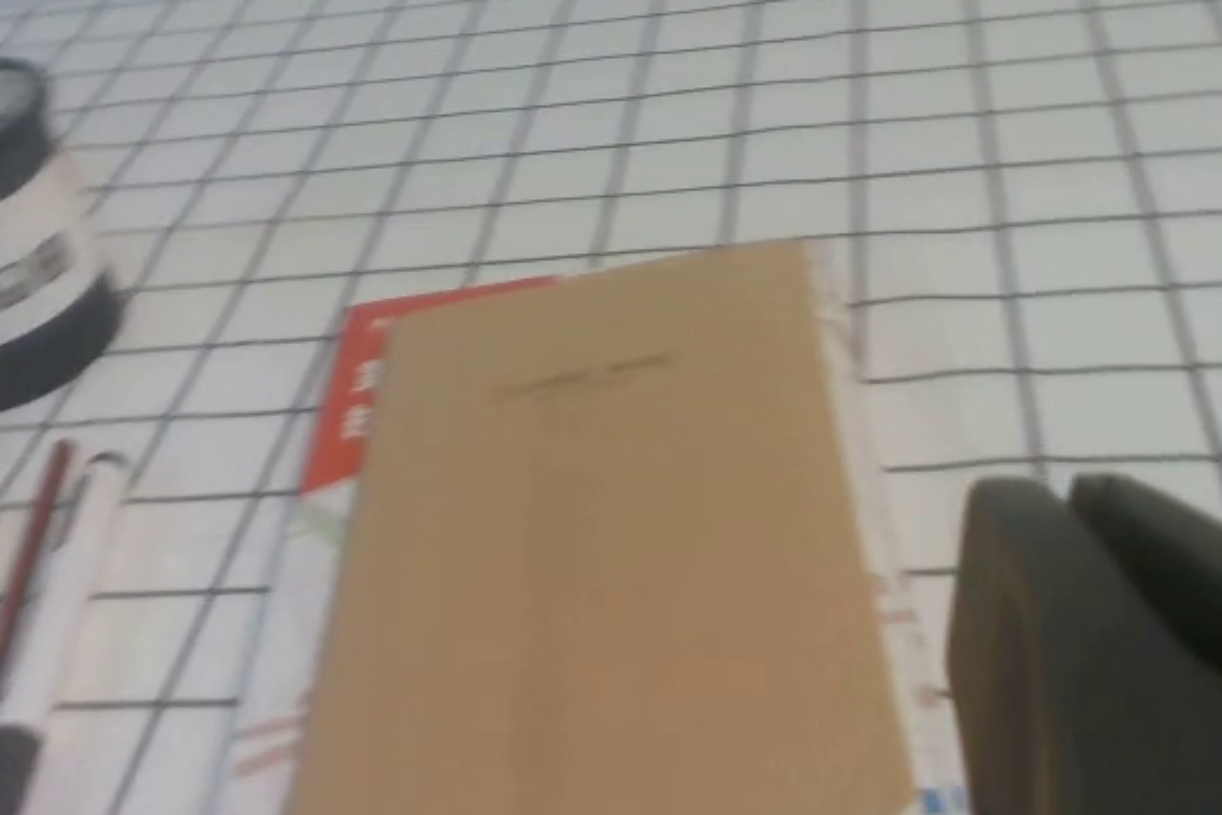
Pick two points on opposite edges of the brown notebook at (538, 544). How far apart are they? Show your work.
Actual span ≈ 13.8 cm
Edge pixels: (349, 547), (857, 539)
Apparent span = √((857 − 349)² + (547 − 539)²) = 508 px
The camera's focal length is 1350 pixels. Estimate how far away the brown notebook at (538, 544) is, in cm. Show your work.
Depth = focal length × actual span / apparent span = 1350 × 13.8 / 508 = 36.7 cm
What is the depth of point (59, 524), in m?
0.446
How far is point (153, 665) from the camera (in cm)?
39.0
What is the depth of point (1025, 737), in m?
0.097
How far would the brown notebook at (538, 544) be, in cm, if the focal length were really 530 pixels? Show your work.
Depth = focal length × actual span / apparent span = 530 × 13.8 / 508 = 14.4 cm
